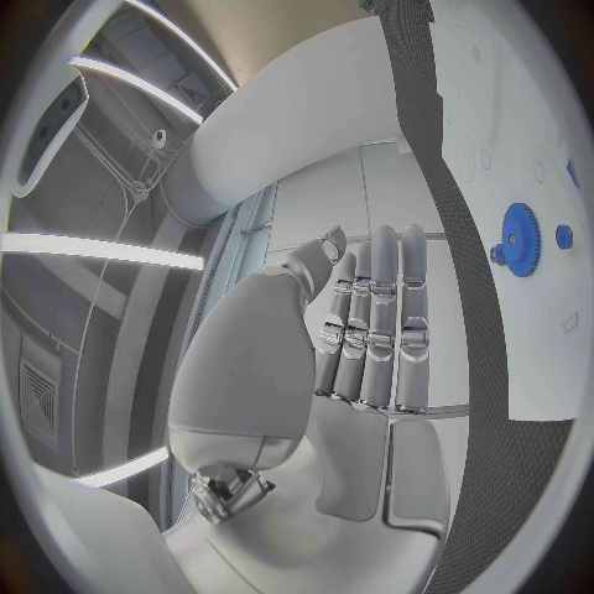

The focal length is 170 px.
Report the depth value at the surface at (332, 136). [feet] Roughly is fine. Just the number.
3
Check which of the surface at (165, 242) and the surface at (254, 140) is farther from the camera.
surface at (165, 242)
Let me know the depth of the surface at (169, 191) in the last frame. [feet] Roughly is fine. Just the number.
5
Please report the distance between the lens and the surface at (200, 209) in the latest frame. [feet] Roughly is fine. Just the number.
6
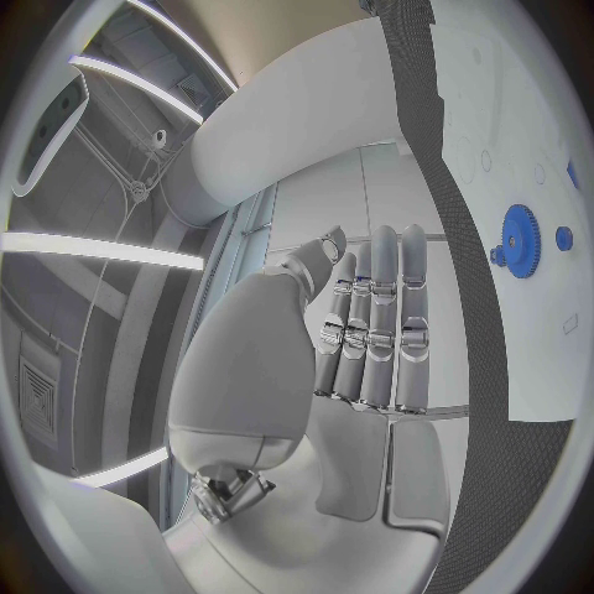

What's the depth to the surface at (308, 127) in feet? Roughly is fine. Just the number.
3
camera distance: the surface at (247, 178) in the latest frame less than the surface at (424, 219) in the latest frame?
nope
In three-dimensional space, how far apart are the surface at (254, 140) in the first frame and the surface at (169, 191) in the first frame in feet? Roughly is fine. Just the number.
4
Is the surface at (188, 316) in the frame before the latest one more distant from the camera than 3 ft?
yep
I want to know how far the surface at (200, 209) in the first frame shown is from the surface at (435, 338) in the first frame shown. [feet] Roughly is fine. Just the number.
8
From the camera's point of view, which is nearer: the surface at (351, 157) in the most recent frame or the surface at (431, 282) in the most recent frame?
surface at (431, 282) in the most recent frame
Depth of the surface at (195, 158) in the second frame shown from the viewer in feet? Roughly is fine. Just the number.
4
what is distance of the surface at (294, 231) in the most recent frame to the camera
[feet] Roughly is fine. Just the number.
5
